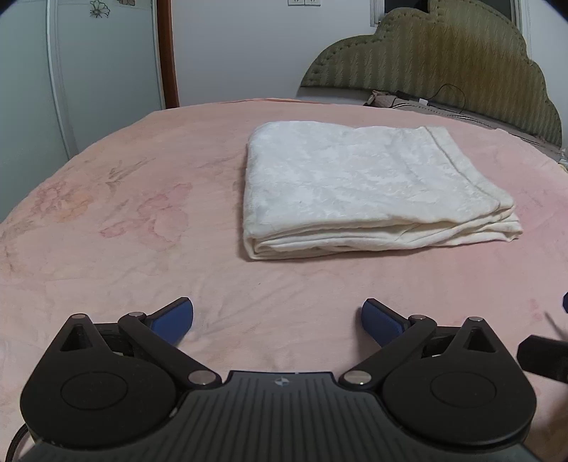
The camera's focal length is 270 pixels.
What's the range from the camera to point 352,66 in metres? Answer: 1.22 m
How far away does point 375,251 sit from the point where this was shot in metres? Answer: 0.17 m
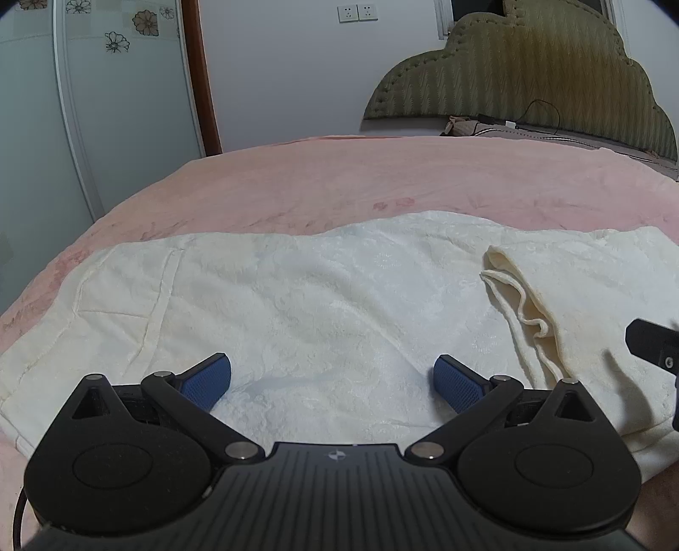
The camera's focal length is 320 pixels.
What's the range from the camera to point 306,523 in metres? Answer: 0.04 m
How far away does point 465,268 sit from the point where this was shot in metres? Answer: 0.21 m
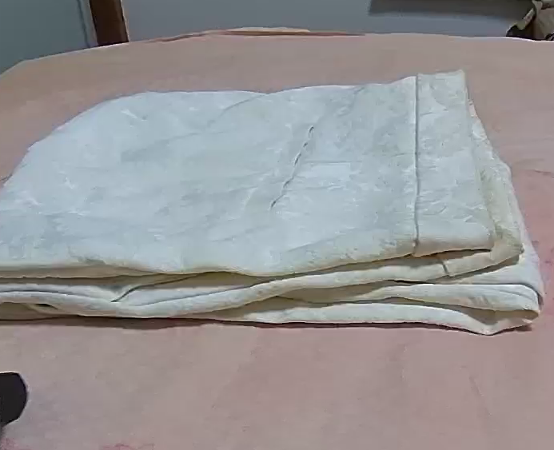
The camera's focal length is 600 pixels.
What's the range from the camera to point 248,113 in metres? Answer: 0.39 m
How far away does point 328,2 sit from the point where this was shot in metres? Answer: 1.57 m
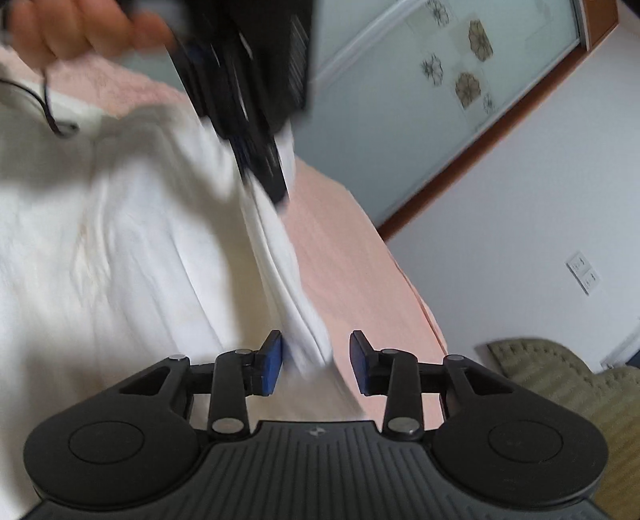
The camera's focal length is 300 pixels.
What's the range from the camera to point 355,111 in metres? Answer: 0.97 m
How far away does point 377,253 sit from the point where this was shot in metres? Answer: 0.53 m
